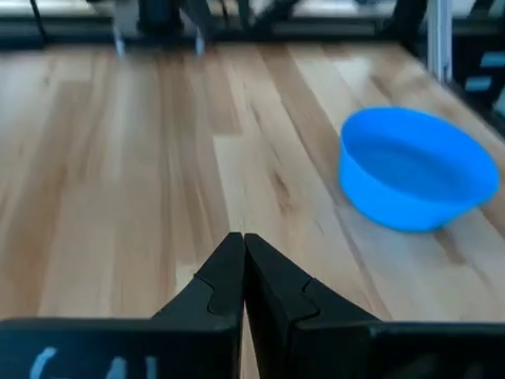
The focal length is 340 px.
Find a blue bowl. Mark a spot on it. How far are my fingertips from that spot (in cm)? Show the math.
Where the fingertips would meet: pixel (248, 252), depth ~ 11.0 cm
Blue bowl: pixel (415, 167), depth ~ 31.3 cm
Ahead = object depth - fingertip depth = 31.3 - 11.0 = 20.3 cm
Right of the fingertips ~ 17.3 cm
Down from the fingertips ~ -4.2 cm
Straight-line distance = sqrt(ahead**2 + right**2 + down**2) = sqrt(20.3**2 + 17.3**2 + (-4.2)**2) = 27.0 cm
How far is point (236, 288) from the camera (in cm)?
6.9
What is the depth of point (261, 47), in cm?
48.5
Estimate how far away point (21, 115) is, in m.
0.344
